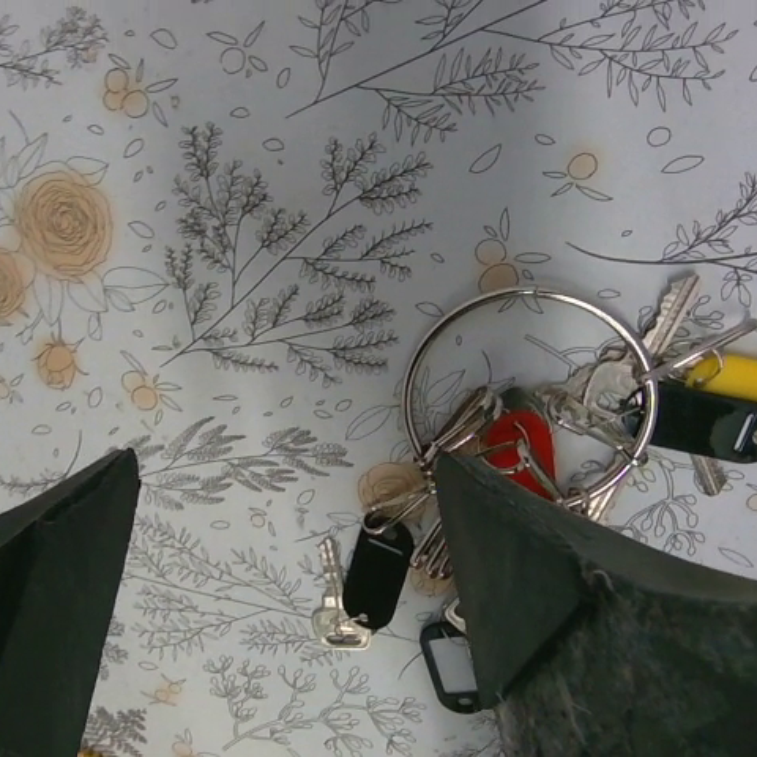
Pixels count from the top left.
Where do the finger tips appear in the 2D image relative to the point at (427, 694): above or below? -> above
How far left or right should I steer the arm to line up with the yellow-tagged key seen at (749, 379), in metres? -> right: 0.148
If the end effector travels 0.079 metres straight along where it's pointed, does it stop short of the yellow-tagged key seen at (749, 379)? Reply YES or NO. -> NO
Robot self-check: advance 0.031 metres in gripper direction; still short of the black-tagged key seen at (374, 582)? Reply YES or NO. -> NO
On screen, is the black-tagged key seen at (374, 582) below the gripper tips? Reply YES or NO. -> YES
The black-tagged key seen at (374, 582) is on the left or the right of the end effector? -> right
